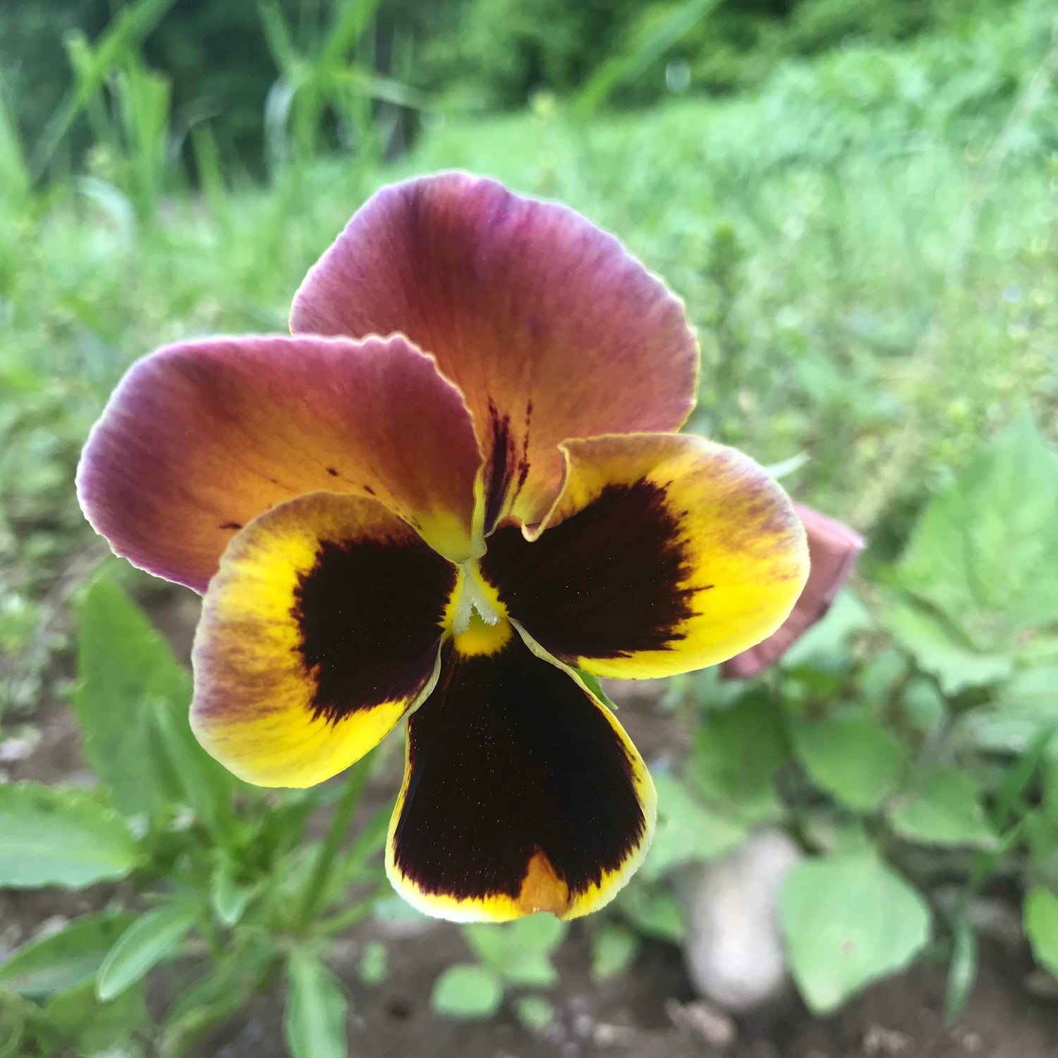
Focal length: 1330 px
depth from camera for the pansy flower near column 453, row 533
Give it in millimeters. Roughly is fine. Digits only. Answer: 128
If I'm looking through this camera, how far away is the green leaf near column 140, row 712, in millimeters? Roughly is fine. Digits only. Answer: 180
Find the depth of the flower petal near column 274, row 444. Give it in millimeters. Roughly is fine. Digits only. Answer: 114
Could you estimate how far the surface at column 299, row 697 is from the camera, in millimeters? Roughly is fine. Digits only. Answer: 114
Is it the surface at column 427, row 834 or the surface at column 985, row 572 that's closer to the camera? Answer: surface at column 427, row 834
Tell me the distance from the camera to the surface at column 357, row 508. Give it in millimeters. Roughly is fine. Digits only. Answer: 117
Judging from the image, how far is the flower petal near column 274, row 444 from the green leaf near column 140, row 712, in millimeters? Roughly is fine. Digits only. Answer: 79
